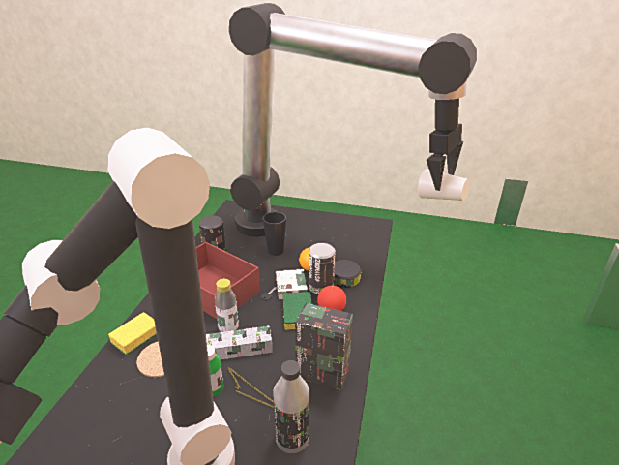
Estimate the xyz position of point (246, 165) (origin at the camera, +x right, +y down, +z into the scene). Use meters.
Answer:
(-0.183, -0.195, 1.307)

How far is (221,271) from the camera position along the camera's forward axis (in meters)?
1.242

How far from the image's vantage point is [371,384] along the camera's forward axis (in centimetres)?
204.2

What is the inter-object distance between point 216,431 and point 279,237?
2.151 feet

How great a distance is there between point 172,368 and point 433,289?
219.8 cm

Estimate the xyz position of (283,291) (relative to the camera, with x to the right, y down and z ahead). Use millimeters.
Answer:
(-65, 147, 1137)

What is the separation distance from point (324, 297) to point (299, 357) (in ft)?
0.664

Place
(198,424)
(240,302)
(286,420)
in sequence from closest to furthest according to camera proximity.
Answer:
(198,424) < (286,420) < (240,302)

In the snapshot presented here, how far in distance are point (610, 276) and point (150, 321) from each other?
216.7cm

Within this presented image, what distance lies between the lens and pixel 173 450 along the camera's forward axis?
0.766m

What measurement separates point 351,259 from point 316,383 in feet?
1.487

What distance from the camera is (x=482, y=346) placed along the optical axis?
224.0 centimetres

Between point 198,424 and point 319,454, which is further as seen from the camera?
point 319,454

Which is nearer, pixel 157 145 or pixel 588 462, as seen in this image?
pixel 157 145

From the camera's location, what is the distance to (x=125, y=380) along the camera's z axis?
0.933 m

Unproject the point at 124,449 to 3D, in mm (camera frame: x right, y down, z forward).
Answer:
(-330, 386, 805)

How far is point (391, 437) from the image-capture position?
1820 millimetres

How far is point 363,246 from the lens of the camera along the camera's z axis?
135.6 centimetres

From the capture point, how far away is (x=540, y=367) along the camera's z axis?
2.127 m

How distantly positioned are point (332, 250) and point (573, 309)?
1.972m

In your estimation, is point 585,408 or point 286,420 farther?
point 585,408

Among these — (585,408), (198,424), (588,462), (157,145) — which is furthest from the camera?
(585,408)

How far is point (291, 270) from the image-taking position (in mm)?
1207
